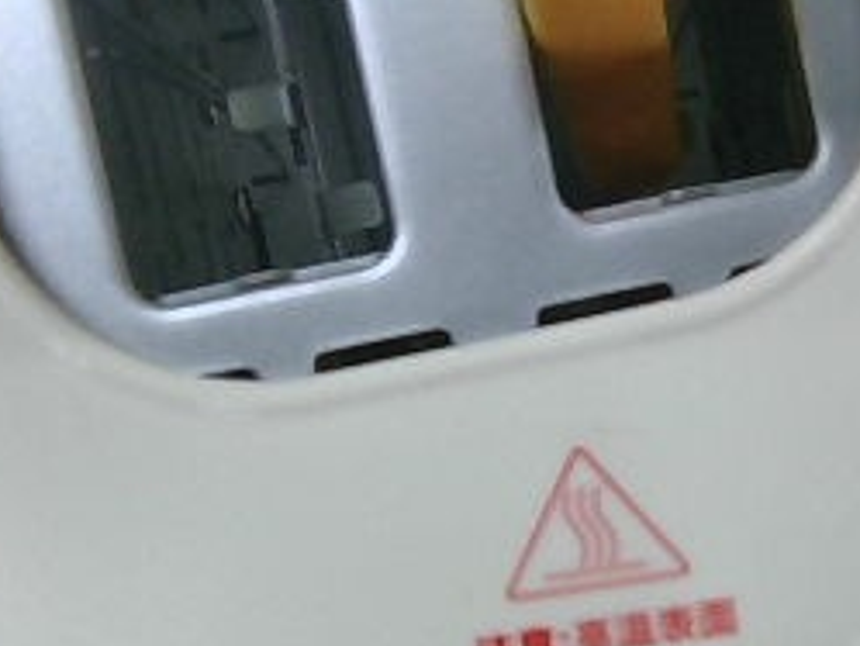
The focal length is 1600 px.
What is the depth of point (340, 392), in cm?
15.2
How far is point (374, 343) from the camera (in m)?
0.16
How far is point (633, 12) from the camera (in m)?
0.15
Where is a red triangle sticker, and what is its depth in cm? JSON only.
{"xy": [592, 537], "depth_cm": 15.3}
